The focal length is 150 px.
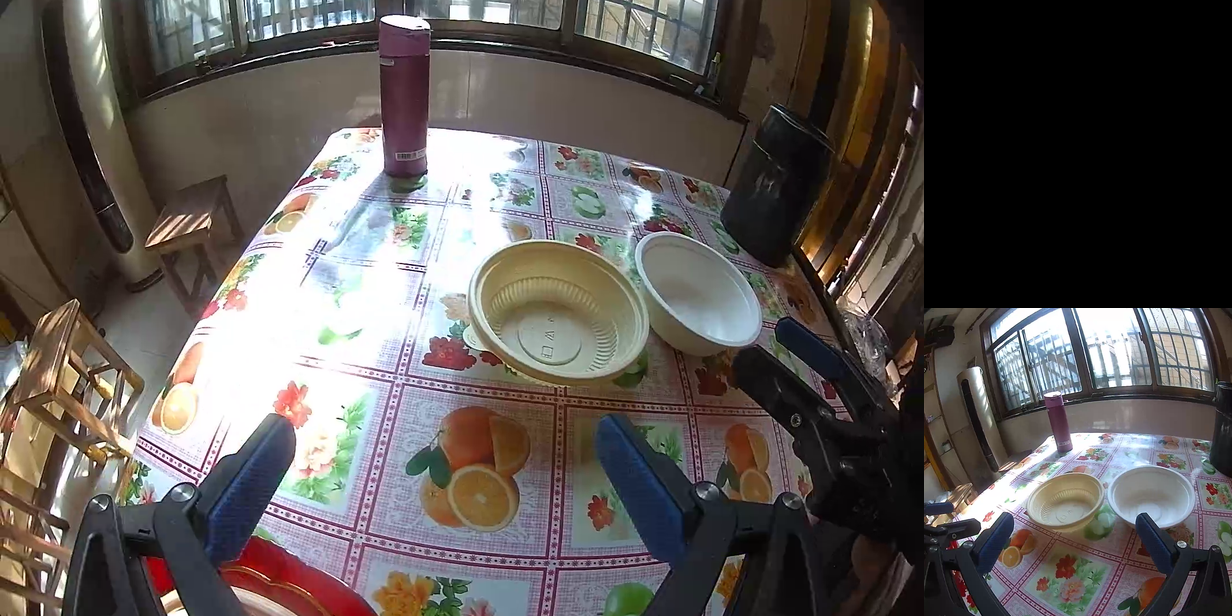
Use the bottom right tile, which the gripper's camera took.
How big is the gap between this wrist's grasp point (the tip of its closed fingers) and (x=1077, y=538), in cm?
12.8

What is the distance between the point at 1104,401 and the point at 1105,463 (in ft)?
2.980

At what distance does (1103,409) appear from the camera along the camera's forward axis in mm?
1195

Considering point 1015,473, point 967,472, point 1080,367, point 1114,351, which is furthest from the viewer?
point 967,472

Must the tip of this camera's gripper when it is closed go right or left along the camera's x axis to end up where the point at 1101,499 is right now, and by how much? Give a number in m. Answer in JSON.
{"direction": "right", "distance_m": 0.041}

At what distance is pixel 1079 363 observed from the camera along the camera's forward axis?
117.9cm

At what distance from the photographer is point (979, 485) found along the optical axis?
181.6cm

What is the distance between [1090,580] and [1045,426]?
5.138 feet

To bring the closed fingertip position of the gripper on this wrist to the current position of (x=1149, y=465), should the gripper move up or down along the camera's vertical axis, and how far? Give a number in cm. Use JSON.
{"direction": "up", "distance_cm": 3.8}

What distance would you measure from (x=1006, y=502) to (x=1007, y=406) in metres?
1.966

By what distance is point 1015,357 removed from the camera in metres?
1.374

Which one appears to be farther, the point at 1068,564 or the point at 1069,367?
the point at 1069,367

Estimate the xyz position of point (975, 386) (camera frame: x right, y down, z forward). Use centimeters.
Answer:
(-126.5, -97.6, 130.5)

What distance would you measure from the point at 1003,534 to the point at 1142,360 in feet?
4.686

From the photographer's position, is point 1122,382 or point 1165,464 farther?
point 1122,382

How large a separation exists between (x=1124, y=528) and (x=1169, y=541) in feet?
0.556

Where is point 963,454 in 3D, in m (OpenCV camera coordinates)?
(-1.582, -0.129, 1.559)

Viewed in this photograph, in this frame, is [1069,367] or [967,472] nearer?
[1069,367]

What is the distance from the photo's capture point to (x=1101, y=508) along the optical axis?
273 millimetres

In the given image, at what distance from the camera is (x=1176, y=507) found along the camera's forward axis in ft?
0.662

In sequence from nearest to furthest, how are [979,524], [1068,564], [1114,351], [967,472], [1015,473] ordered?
1. [979,524]
2. [1068,564]
3. [1015,473]
4. [1114,351]
5. [967,472]

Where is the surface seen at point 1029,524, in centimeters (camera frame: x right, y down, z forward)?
(-10.0, 12.8, 26.8)

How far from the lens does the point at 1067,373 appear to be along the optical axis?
1291 millimetres

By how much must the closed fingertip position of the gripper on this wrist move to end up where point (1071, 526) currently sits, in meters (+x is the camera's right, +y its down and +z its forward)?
(-0.006, 0.048, 0.070)

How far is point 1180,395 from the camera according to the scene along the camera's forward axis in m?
0.893

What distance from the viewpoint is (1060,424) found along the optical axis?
1.677 ft

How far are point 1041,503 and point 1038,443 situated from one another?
154.3 centimetres
